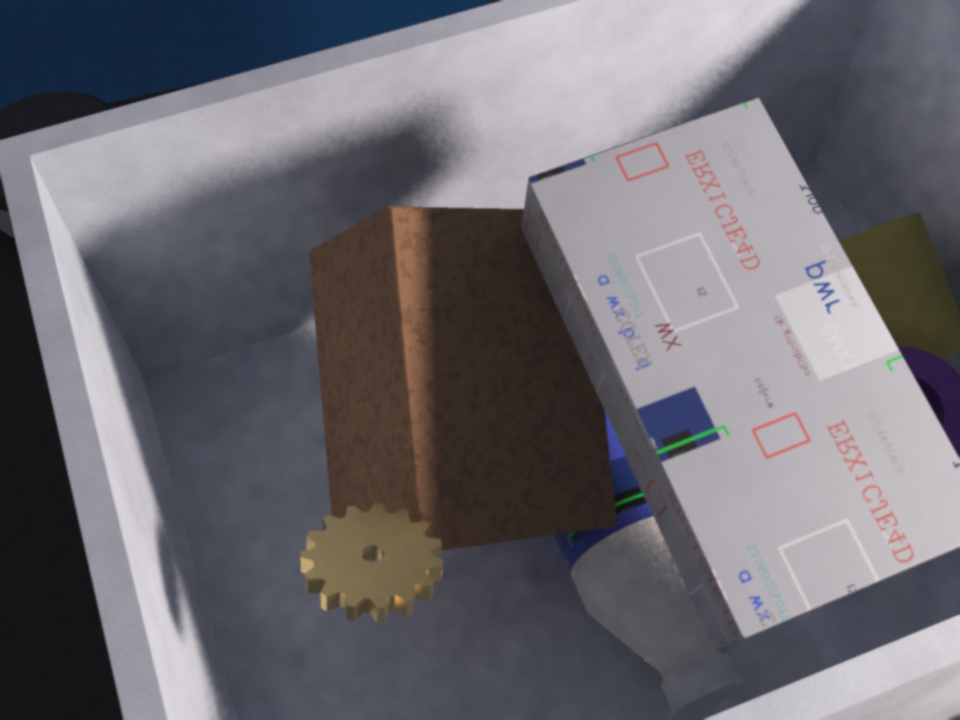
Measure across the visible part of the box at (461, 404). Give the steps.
True span ≈ 12.4 cm
Opposite edges: (441, 207), (476, 545)
Span in pixels = √((476 − 441)² + (545 − 207)²) = 340 px
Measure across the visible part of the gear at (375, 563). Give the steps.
True span ≈ 4.7 cm
Opposite edges: (301, 563), (442, 563)
Span in pixels = 442 − 301 = 141 px
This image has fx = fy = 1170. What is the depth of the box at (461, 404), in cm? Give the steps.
Distance = focal length × true span / span in pixels = 1170 × 12.4 / 340 = 42.7 cm
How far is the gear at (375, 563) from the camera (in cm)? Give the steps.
Distance = focal length × true span / span in pixels = 1170 × 4.7 / 141 = 39.0 cm
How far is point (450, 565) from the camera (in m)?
0.53
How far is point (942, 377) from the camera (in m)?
0.48
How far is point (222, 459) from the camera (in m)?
0.56
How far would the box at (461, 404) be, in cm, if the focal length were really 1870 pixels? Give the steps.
Distance = focal length × true span / span in pixels = 1870 × 12.4 / 340 = 68.2 cm
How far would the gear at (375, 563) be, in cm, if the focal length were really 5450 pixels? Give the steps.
Distance = focal length × true span / span in pixels = 5450 × 4.7 / 141 = 181.7 cm
